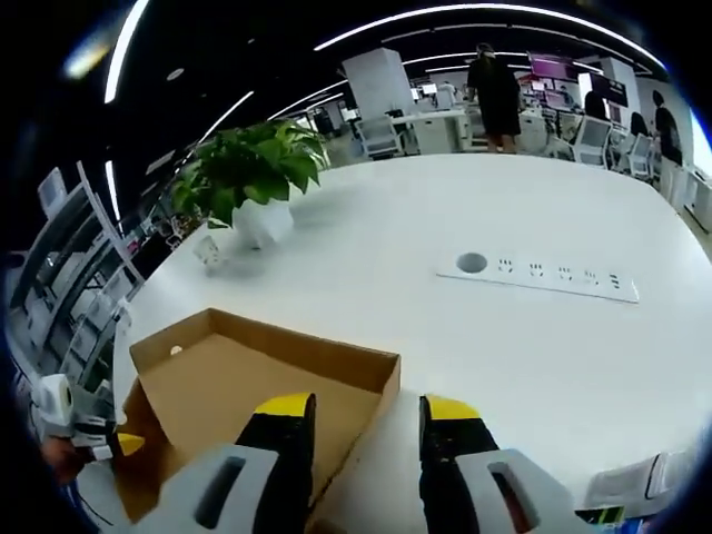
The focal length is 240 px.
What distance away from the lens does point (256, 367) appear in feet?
0.768

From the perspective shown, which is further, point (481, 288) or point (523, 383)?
point (481, 288)

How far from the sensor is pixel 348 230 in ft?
1.500

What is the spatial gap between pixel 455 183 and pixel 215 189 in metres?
0.527

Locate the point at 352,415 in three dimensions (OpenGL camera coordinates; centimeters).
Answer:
(-1.2, -10.8, -17.5)

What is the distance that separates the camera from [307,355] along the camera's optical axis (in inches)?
8.45

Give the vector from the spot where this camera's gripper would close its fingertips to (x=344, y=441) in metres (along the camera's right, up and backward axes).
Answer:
(-0.028, -0.064, -0.024)

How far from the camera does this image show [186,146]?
145.98 inches

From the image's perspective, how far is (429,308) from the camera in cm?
25.9

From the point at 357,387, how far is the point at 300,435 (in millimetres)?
137

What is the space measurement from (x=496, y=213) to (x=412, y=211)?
6.45 inches

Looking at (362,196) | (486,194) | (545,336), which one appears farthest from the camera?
(362,196)

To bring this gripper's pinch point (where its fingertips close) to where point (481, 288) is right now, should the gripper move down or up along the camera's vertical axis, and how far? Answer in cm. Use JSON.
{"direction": "up", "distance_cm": 5.2}

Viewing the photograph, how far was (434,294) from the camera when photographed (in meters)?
0.272

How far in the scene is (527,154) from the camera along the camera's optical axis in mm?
1882

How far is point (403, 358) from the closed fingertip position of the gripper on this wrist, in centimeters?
10.1

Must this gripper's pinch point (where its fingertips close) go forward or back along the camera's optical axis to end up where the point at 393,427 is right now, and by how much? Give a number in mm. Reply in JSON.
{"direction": "forward", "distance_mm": 48}

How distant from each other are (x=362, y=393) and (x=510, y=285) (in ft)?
0.672

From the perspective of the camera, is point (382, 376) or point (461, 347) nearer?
point (382, 376)

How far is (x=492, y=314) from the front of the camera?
0.741ft

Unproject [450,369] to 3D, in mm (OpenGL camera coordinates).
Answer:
(77, -78, -199)

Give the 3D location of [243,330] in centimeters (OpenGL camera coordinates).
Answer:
(-15.4, -5.6, -26.2)

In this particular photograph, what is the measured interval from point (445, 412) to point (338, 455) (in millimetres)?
104

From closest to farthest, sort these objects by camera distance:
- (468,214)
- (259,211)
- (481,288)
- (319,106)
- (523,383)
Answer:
(523,383), (481,288), (468,214), (259,211), (319,106)

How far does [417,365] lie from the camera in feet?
0.701

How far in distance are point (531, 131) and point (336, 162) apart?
11.784ft

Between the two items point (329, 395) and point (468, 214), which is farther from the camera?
point (468, 214)
